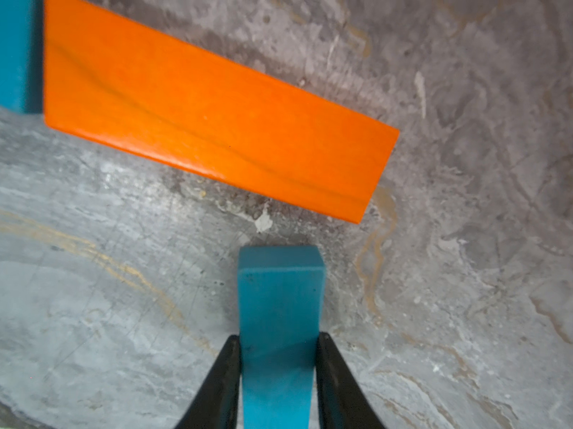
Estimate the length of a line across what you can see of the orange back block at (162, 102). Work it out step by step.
Physical size ≈ 9.6 cm
Endpoints: (44, 54), (375, 189)
Size in pixels = √((375 - 44)² + (189 - 54)²) = 357 px
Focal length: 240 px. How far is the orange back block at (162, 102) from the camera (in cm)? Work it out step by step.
Depth = focal length × physical size / size in pixels = 240 × 9.6 / 357 = 6.5 cm
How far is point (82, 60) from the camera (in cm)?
6.1
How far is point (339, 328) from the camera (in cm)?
11.1
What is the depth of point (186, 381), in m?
0.115
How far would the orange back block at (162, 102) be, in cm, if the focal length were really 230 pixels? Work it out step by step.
Depth = focal length × physical size / size in pixels = 230 × 9.6 / 357 = 6.2 cm
